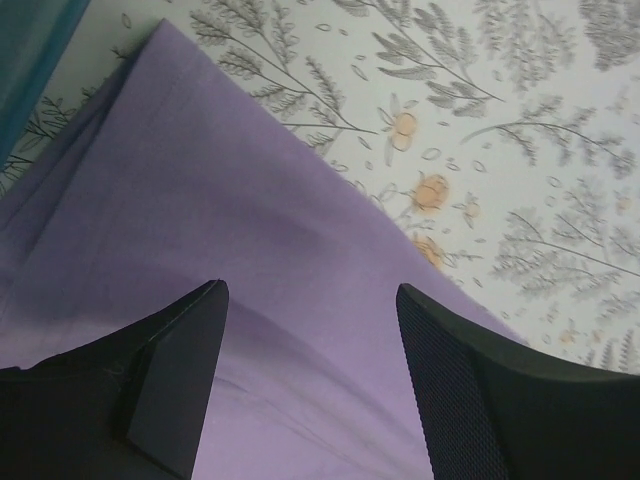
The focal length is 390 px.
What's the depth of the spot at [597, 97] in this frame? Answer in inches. 8.4 in
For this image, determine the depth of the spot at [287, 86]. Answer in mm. 164 mm
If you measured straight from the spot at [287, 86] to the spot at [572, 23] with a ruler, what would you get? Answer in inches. 6.0 in
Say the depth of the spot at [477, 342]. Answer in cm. 8.7 cm
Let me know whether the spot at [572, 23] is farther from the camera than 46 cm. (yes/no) no
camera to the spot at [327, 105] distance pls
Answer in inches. 6.8 in
